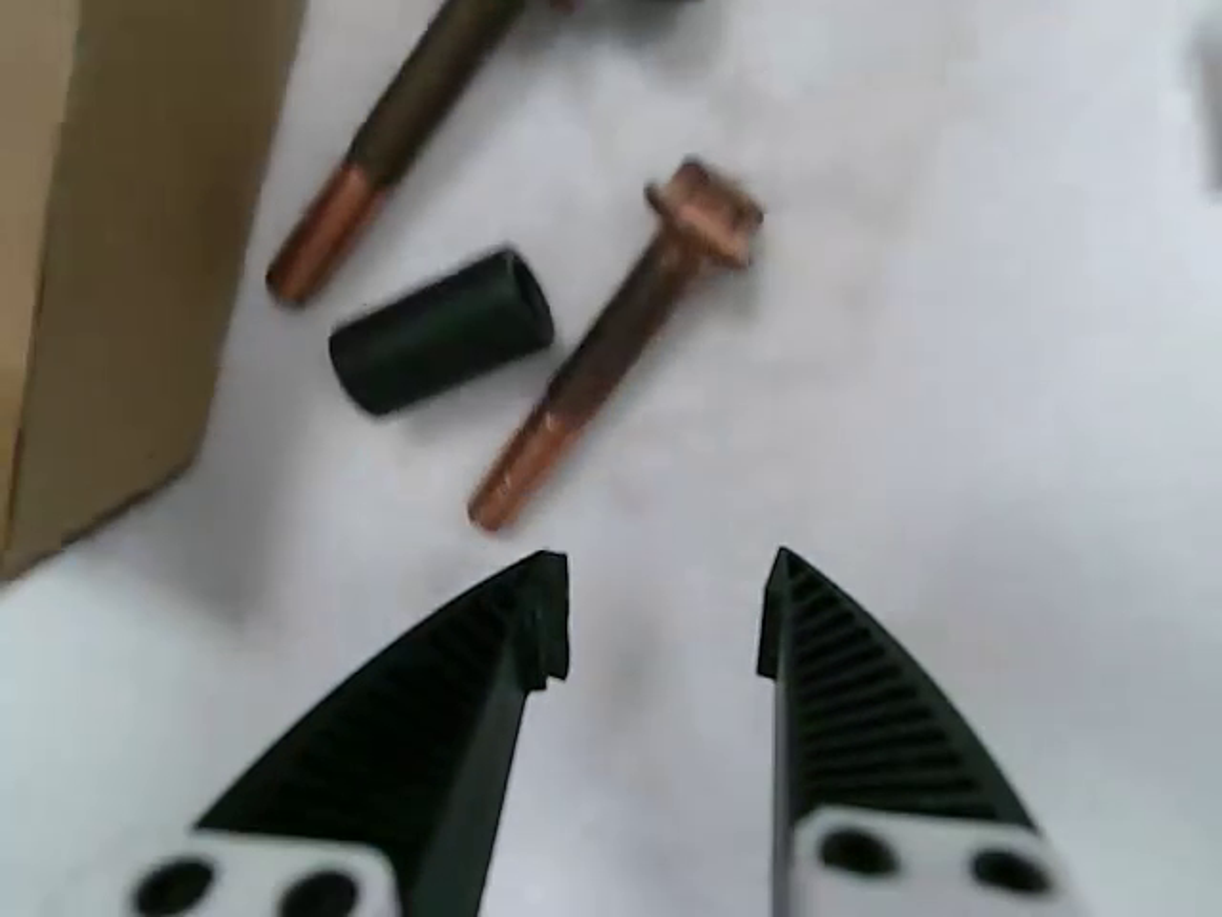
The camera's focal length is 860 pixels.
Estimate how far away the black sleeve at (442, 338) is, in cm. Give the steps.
Actual size ≈ 1.7 cm
Opposite edges: (420, 289), (462, 384)
Size in pixels = √((462 − 420)² + (384 − 289)²) = 104 px
Depth = focal length × actual size ÷ size in pixels = 860 × 1.7 ÷ 104 = 14.1 cm
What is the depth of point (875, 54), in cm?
13.8
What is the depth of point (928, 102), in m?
0.139
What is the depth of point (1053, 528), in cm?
15.8
